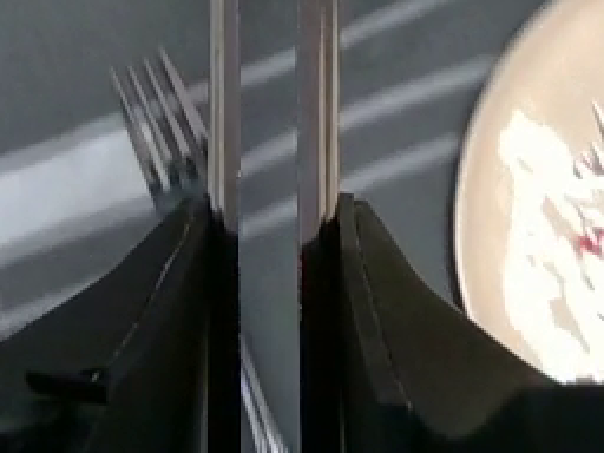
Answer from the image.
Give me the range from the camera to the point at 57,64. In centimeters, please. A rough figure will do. About 33 centimeters.
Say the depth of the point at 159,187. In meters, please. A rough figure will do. About 0.32 meters.
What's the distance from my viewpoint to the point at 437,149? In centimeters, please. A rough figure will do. About 31 centimeters.
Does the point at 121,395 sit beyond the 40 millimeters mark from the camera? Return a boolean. True
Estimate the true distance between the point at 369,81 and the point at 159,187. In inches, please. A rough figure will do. About 3 inches.
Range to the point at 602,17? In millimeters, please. About 311 millimeters.
